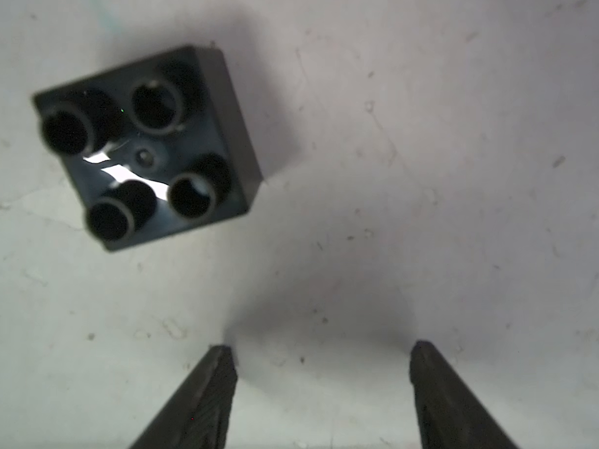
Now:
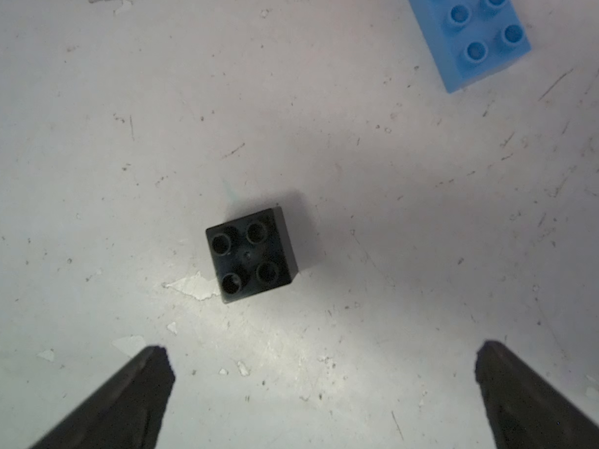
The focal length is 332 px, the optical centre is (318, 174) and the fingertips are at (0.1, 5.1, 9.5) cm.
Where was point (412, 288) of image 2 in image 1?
[467, 206]
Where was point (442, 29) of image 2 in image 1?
out of view
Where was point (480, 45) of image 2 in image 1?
out of view
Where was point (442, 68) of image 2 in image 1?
out of view
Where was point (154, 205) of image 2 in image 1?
out of view
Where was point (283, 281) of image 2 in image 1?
[228, 211]
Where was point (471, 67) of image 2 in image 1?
out of view
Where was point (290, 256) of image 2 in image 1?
[244, 154]
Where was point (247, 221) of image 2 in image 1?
[129, 78]
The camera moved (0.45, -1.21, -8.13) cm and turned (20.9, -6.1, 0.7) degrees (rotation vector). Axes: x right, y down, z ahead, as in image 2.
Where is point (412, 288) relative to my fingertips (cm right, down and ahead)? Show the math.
Same point in image 1: (467, 206)
Lens distortion: small
Corrected for the turn = (467, 206) rotated by (-20.9, 6.1, -0.7) degrees = (534, 343)
Shift in x = 534 − 412 = 122 px
Pixels from centre = 534 − 318 = 216 px
Depth = (focal length × move right − pixels from centre × move ahead) / shift = (332 × 0.45 − 216 × (-8.13)) / 122 = (149.4 − (-1756.08)) / 122 = 1905.48 / 122 = 15.6 cm
Right of the camera ≈ 4.5 cm
Down from the camera ≈ 5.0 cm
From the fingertips = (right, down, depth) − fingertips = (4.5, 5.0, 15.6) − (0.1, 5.1, 9.5) = (4.4, -0.1, 6.1) cm
Between the fingers? no
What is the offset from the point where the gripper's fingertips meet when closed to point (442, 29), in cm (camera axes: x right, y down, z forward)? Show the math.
Same point in image 1: out of view, so can't triangulate
Depth by eye ≈ 14.3 cm
Right of the camera ≈ 5.4 cm
Down from the camera ≈ -5.9 cm
From the fingertips = (right, down, depth) − fingertips = (5.4, -5.9, 14.3) − (0.1, 5.1, 9.5) = (5.3, -11.0, 4.8) cm
Between the fingers? no
